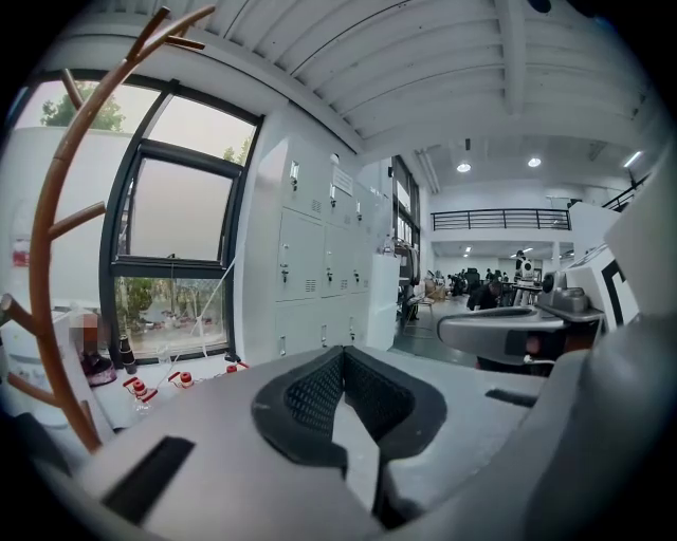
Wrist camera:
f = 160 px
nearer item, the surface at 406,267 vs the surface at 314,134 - the surface at 314,134
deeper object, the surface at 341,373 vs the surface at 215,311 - the surface at 215,311
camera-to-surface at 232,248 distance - 43.5 inches
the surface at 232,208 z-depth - 43.0 inches
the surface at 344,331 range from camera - 43.5 inches
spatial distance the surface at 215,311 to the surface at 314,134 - 76.7 inches
